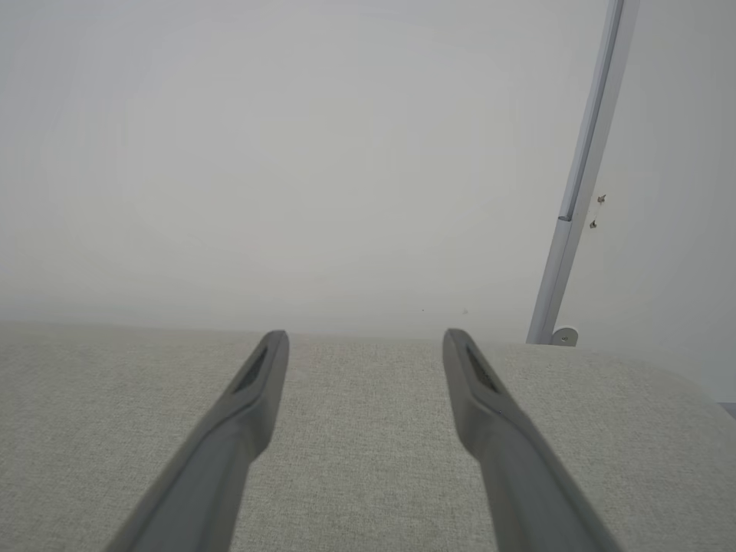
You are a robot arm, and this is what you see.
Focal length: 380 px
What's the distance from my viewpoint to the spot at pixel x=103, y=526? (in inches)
8.9
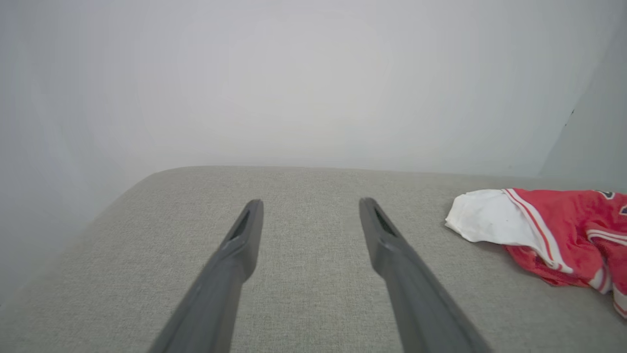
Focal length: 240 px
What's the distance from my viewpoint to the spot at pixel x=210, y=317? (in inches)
2.4
